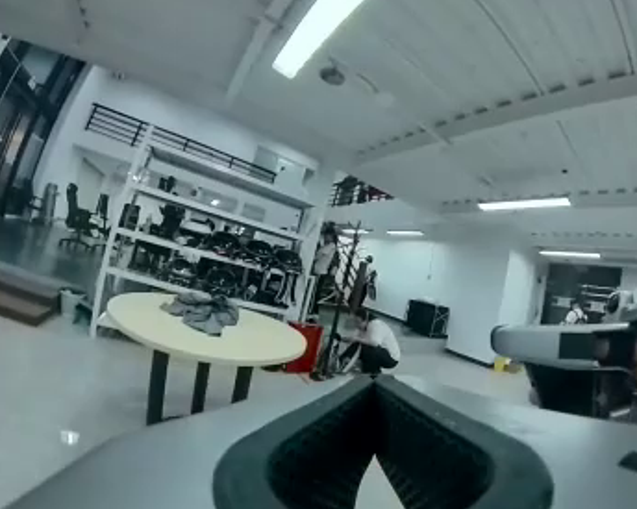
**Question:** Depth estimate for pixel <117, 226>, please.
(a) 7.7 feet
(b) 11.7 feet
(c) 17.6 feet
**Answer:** a

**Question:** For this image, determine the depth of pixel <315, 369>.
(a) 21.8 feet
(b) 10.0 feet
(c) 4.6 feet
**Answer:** b

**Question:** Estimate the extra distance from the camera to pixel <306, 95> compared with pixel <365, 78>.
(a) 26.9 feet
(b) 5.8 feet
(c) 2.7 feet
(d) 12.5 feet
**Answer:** c

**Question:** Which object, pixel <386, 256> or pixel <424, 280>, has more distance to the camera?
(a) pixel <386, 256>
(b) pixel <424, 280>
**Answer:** a

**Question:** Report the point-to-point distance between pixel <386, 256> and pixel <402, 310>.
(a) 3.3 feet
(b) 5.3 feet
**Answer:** b

